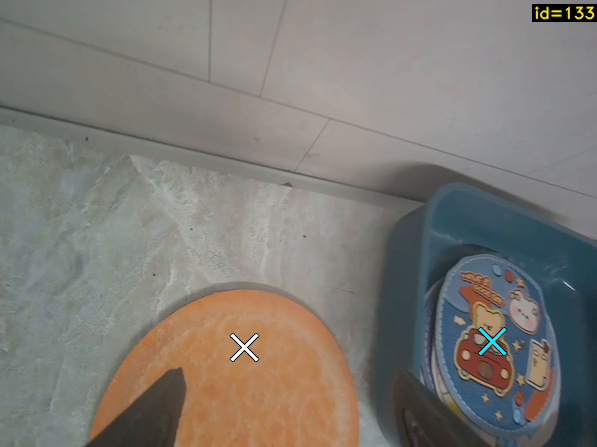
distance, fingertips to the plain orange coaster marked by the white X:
13 cm
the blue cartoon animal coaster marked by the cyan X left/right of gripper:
Right
